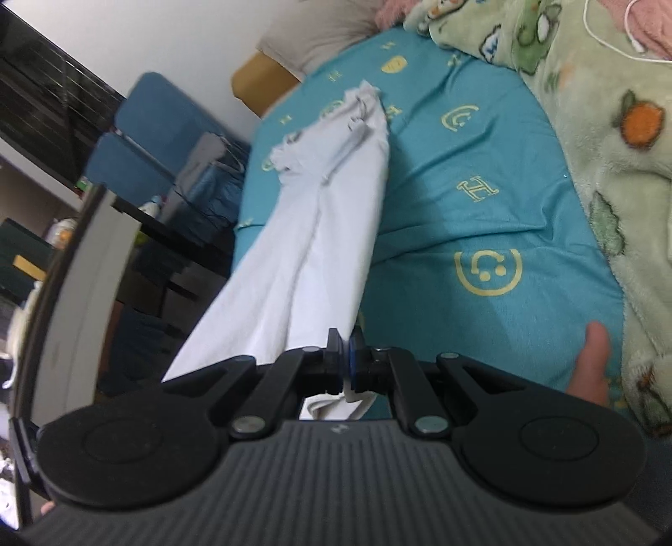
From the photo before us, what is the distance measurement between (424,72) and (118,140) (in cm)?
147.4

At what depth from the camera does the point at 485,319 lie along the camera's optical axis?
0.295 metres

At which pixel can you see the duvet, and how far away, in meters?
[461, 176], 0.406 meters

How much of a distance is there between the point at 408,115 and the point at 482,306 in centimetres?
39.9

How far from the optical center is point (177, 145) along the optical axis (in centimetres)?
130.9

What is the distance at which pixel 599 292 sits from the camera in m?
0.234

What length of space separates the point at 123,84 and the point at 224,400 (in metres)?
1.653

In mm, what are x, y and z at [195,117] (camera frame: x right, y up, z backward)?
(-677, 655, -1238)

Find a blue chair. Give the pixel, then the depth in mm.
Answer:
(147, 138), 1244 mm

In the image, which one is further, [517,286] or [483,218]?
[483,218]

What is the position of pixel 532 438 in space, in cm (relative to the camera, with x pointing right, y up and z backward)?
(3.9, -3.7, -4.6)

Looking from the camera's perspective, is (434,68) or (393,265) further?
(434,68)

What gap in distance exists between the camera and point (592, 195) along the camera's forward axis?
24.7 cm

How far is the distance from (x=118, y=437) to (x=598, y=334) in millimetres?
256

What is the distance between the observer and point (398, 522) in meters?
0.032

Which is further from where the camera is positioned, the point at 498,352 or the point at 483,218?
the point at 483,218

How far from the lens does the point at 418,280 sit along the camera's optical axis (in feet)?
1.174

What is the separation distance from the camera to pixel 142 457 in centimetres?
4.0

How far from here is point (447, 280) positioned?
13.28 inches
